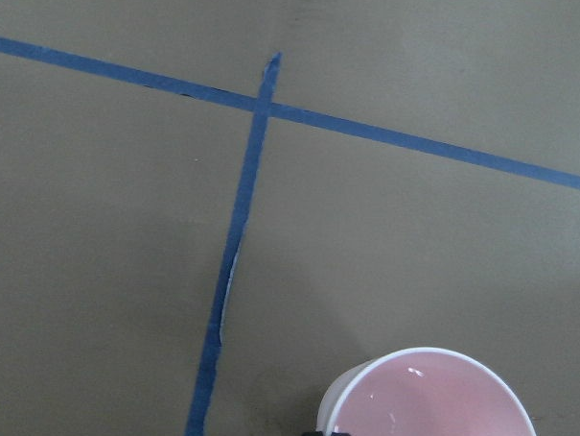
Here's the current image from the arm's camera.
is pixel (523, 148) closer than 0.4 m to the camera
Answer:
yes
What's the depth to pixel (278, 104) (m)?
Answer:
0.287 m
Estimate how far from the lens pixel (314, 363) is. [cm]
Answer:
25.1 cm
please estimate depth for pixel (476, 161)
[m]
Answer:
0.303 m
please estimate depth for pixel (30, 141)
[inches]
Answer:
10.0 in
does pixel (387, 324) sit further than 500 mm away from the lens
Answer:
no
